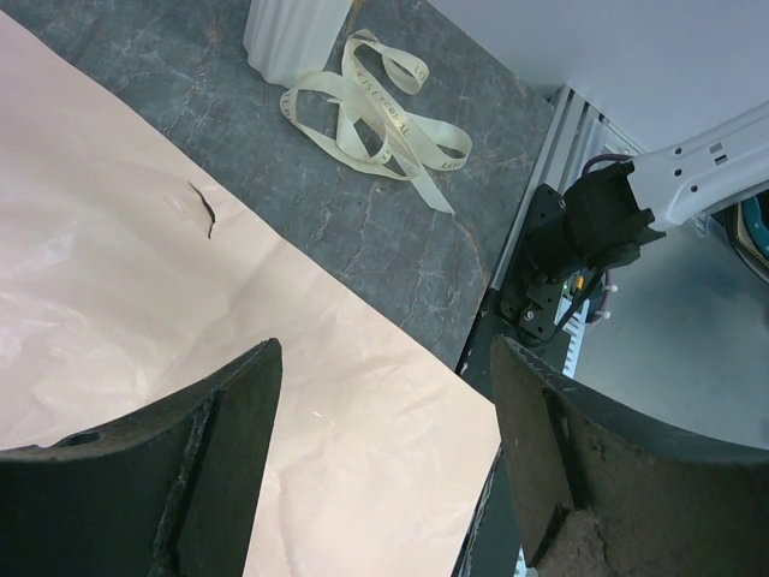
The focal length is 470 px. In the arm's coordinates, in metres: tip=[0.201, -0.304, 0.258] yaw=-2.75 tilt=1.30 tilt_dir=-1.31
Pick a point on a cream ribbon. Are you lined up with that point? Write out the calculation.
Cream ribbon: at (412, 137)
Going straight down, the gripper lands at: (260, 429)
Gap right in the image ~ 0.130 m
Gap up in the image ~ 0.311 m
Image right, in the arm's axes = (cos(yaw), sin(yaw)) = (cos(-2.75), sin(-2.75)) = (-0.924, -0.382)
Image up, in the arm's axes = (-sin(yaw), cos(yaw)) = (0.382, -0.924)
Move = gap right * image right + gap up * image up = 0.130 * (-0.924, -0.382) + 0.311 * (0.382, -0.924) = (-0.001, -0.337) m
New position = tip + move = (0.201, -0.304) + (-0.001, -0.337) = (0.200, -0.641) m
Length of the move = sqrt((-0.001)**2 + (-0.337)**2) = 0.337 m
Lined up (within 0.02 m)? 0.337 >= 0.02, so no
